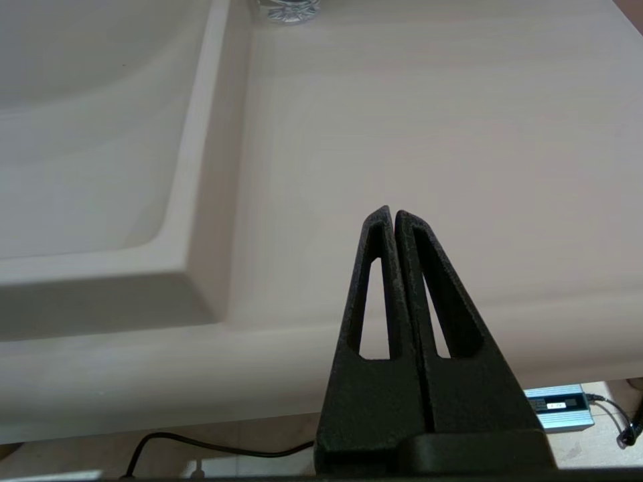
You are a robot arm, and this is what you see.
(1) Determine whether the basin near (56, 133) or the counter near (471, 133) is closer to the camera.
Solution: the counter
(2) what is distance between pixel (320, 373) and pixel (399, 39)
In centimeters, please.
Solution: about 35.6 centimeters
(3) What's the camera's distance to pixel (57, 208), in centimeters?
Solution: about 36.2 centimeters
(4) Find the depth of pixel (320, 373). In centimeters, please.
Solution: about 22.5 centimeters
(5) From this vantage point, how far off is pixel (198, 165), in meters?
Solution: about 0.227 meters
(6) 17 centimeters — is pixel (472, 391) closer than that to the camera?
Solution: yes
